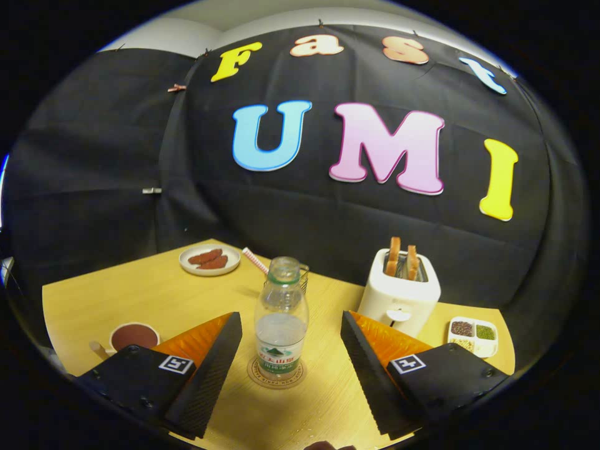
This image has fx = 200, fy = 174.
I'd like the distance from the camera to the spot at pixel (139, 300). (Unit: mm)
I'd say 362 mm.
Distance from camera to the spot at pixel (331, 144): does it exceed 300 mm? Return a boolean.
True
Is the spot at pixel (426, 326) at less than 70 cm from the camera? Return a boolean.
True
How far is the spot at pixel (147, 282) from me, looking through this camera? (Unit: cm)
It's roughly 45 cm from the lens.
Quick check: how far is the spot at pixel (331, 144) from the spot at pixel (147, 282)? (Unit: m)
Somewhere around 0.74 m.
